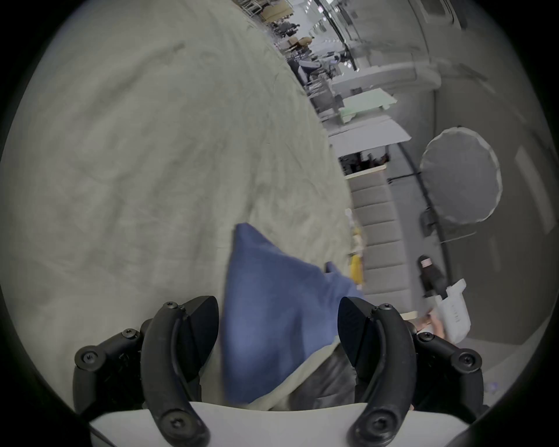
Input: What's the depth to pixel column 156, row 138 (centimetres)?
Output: 7.6
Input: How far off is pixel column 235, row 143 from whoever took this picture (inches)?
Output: 5.7
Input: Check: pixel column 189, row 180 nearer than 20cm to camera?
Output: Yes.
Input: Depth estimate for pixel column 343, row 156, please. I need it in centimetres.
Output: 269.3
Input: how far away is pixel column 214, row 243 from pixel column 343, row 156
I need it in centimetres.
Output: 310.3
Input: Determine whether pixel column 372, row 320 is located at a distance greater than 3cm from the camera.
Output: Yes.
